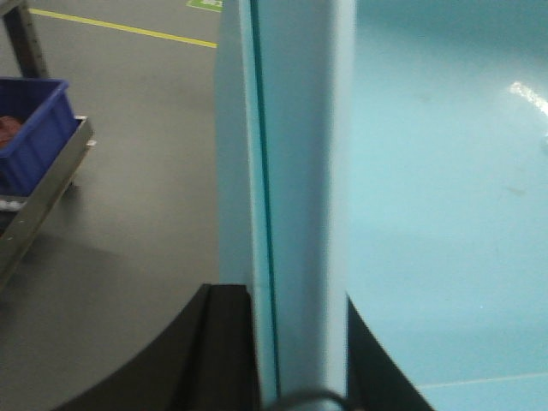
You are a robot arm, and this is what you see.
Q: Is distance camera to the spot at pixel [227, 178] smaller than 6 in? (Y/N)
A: N
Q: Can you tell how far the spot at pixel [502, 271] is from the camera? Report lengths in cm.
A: 21.3 cm
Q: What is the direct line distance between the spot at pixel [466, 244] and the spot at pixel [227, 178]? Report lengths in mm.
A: 123 mm
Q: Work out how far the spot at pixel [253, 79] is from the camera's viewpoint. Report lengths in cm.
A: 11.3 cm
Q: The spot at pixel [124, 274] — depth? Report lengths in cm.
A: 117.7 cm
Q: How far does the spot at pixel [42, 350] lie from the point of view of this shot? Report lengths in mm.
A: 1014 mm
